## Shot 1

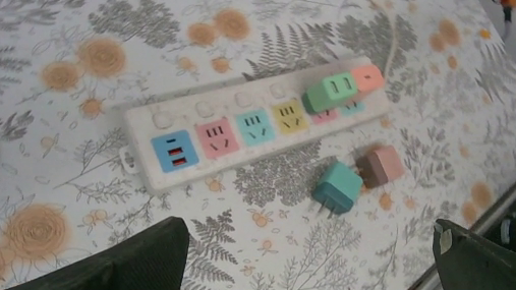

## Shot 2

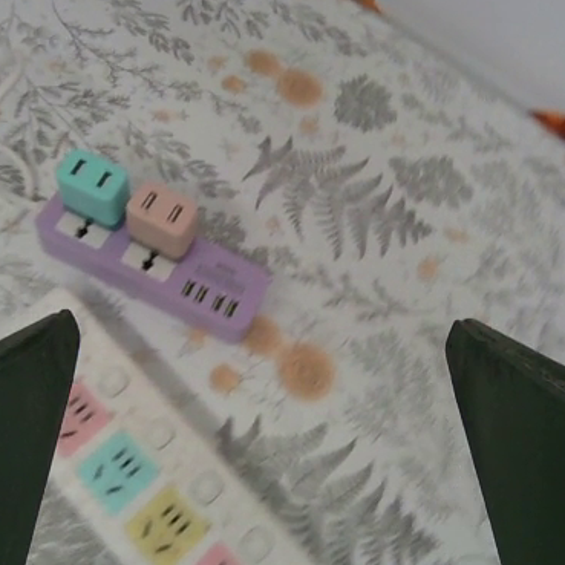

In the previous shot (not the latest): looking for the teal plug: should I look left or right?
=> right
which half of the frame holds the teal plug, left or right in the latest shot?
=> left
